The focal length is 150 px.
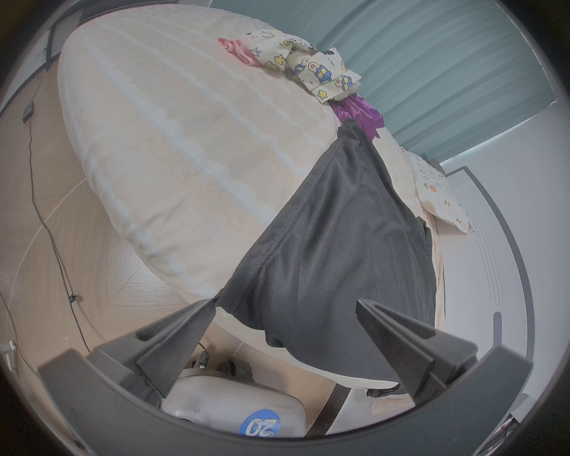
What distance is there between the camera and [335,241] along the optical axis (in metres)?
0.148

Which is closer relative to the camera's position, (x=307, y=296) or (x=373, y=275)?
(x=307, y=296)

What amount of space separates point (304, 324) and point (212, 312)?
69mm

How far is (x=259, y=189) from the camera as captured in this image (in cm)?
12.8

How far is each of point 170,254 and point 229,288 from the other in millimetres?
48

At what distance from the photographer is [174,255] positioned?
0.091 m

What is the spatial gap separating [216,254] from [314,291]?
3.16 inches

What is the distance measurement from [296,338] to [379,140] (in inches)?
27.76

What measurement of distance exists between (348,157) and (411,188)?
1.947 feet

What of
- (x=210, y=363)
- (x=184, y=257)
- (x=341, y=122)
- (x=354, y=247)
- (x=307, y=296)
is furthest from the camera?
(x=210, y=363)

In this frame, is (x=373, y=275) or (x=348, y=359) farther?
(x=373, y=275)

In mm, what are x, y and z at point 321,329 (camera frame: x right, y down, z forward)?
(32, 87, 115)

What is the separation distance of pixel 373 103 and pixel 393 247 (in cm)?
155.9

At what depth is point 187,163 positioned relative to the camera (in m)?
0.101

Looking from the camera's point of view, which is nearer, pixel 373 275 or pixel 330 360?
pixel 330 360

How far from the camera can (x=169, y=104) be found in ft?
0.331

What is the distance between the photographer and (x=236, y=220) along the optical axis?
0.109 m

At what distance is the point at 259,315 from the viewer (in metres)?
0.095

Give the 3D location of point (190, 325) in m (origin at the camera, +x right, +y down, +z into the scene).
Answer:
(-0.049, 0.051, 0.064)

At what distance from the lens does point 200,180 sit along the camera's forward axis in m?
0.103

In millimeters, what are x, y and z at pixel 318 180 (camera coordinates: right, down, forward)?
(37, -52, 161)

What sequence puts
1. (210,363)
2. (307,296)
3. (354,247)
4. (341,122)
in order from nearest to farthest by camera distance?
(307,296) < (354,247) < (341,122) < (210,363)

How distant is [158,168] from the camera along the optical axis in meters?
0.089
